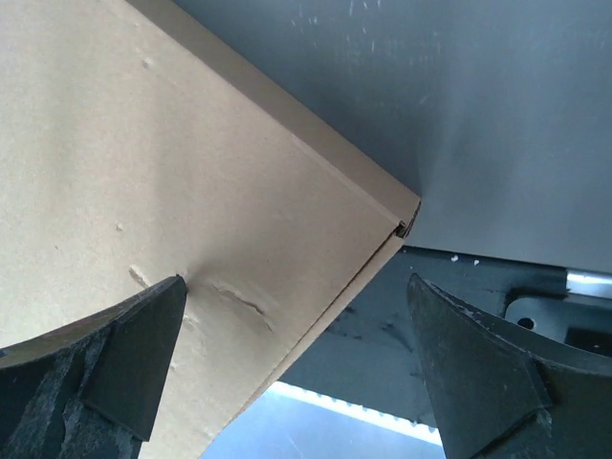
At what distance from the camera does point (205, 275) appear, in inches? 6.0 inches.
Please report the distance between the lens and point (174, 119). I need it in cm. 14.5 centimetres.
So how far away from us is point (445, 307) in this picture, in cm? 11.2 centimetres.
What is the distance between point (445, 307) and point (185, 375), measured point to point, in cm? 11.5 centimetres.
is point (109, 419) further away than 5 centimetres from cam Yes.
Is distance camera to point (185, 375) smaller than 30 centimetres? Yes.
